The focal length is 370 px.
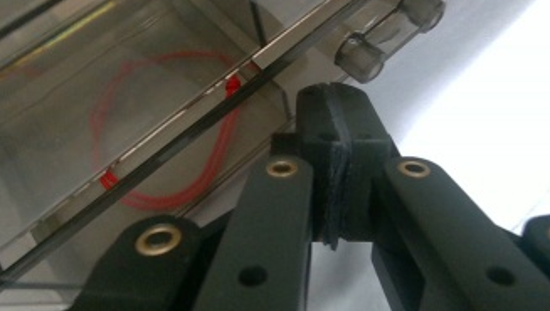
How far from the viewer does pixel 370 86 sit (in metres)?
0.116

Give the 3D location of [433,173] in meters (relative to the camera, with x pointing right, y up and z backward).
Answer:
(0.033, -0.004, -0.074)

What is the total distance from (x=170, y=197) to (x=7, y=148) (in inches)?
2.05

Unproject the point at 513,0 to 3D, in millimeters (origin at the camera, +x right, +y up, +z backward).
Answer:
(83, 54, -120)

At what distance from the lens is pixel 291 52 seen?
89mm

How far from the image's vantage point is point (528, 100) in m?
0.107

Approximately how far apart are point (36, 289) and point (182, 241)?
47mm

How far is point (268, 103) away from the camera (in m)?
0.096

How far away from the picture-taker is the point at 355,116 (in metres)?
0.089

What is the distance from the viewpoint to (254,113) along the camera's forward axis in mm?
105

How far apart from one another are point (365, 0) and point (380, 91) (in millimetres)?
32

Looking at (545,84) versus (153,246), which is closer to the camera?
(153,246)

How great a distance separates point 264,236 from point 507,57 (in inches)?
4.08

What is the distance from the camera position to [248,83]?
0.286 feet

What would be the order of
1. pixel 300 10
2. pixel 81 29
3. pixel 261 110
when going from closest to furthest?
pixel 81 29, pixel 300 10, pixel 261 110

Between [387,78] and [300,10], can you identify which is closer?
[300,10]

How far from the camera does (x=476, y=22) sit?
11.9 centimetres

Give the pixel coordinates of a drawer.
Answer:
(115,74)
